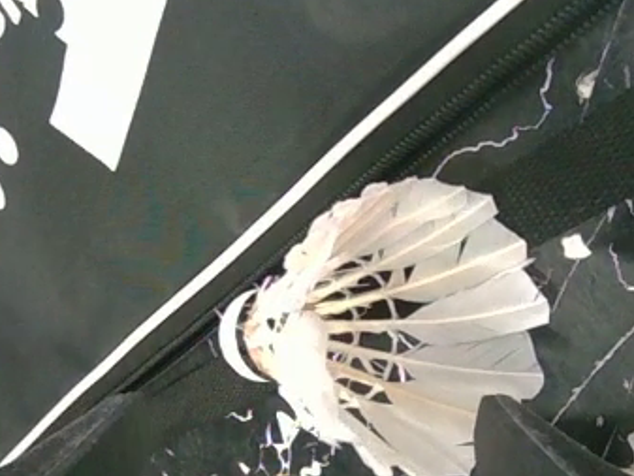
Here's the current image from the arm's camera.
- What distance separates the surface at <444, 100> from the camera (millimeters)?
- Approximately 177 millimeters.
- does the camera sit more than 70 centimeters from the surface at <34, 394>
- No.
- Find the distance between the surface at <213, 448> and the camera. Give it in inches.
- Approximately 11.3 inches.
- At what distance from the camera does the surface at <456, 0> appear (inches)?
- Approximately 6.6 inches.
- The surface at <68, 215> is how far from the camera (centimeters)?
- Approximately 25.9 centimeters.
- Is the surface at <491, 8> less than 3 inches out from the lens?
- No.
